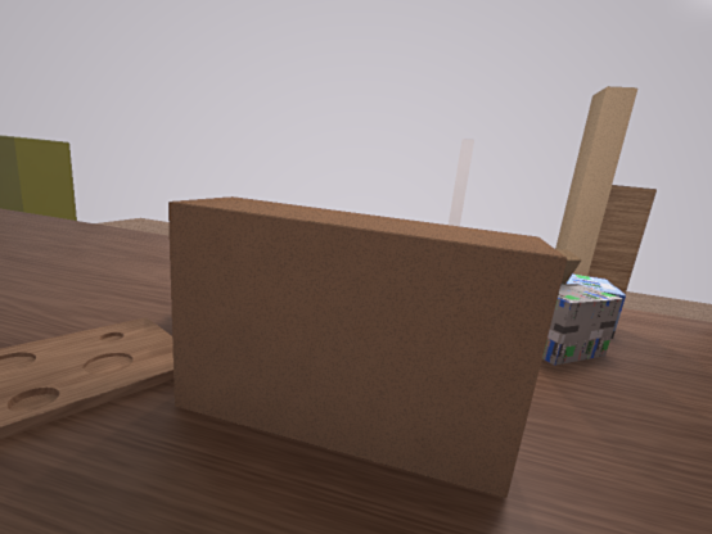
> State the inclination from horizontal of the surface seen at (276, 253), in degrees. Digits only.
90
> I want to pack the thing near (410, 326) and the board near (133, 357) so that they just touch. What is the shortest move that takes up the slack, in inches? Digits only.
0.6
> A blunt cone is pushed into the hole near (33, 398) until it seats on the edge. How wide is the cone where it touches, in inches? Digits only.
1.1
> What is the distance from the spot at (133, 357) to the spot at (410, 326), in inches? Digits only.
9.7
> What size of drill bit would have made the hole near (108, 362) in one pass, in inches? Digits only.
1.3
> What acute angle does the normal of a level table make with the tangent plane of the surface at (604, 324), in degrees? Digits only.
0
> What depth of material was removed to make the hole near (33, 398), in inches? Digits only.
0.2
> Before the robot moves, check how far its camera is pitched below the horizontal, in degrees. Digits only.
15
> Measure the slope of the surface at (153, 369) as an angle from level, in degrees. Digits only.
2
